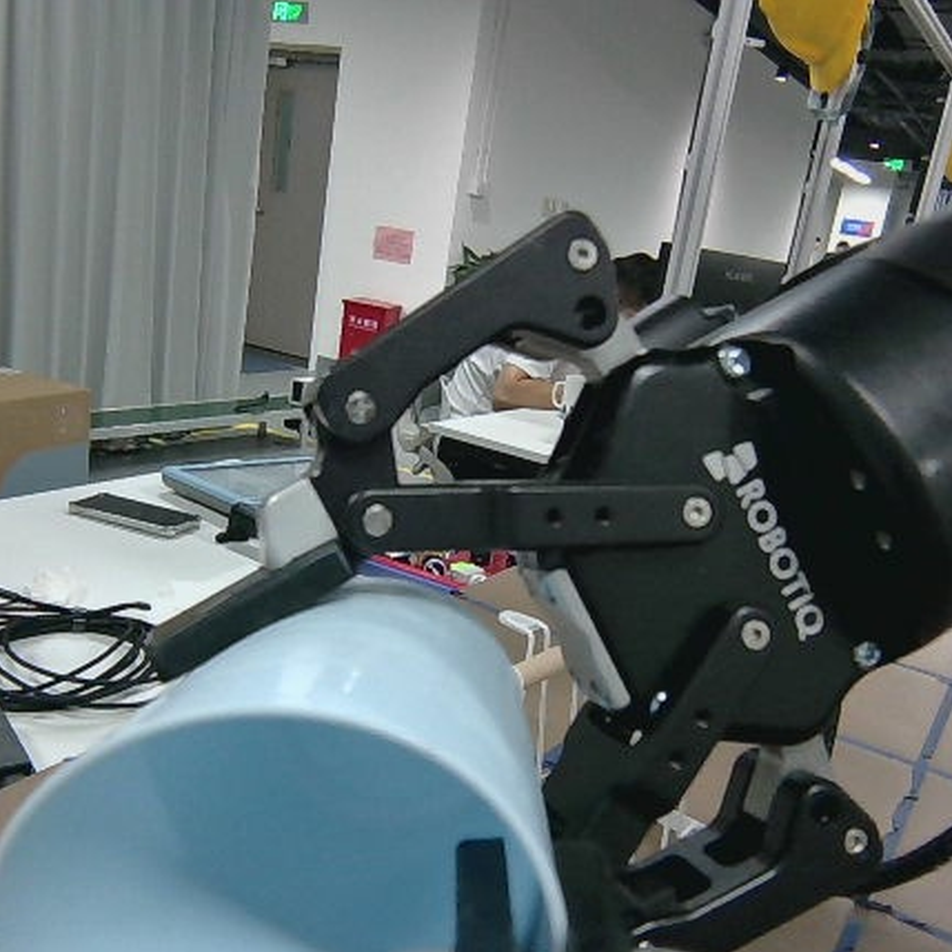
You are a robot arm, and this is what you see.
Is the gripper going to be short of the cup seen at <254, 842> even after moving 60 millimetres in the direction it points?
no
Left or right: where is the cup seen at <254, 842> relative to the jaws?
left
